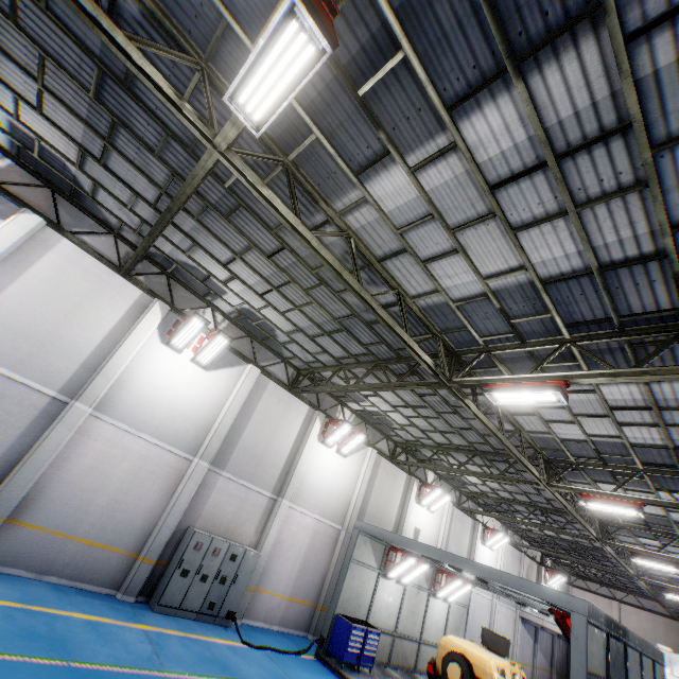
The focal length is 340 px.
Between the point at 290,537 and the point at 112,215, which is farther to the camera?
the point at 290,537

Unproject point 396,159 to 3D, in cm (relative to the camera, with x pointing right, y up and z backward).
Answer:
(96, 304, -574)

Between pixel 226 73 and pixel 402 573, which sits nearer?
pixel 226 73

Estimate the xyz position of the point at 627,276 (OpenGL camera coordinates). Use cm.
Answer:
(513, 112, -605)

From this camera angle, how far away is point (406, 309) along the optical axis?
9.05 m

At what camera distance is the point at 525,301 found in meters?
7.37

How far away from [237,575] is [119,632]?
13.4ft

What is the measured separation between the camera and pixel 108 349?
34.6 ft

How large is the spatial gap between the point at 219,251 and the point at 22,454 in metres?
7.46

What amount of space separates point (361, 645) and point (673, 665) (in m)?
21.7

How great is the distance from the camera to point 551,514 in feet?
64.2

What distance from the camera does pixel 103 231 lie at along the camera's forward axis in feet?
35.9

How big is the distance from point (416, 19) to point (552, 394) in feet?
22.7

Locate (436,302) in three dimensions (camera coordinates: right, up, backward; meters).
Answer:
(2.41, 0.91, -8.42)

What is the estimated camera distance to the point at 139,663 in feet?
23.5

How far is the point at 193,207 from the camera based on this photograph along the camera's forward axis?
877 centimetres

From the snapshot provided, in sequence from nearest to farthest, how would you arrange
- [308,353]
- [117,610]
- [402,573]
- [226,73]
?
[226,73] → [117,610] → [308,353] → [402,573]

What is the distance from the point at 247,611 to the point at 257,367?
884cm

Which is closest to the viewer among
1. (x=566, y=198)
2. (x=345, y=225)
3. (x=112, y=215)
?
(x=566, y=198)

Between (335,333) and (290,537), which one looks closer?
(335,333)

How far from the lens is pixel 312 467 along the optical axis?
49.3 ft

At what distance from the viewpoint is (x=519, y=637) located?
979 inches

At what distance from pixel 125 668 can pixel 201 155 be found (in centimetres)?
1064
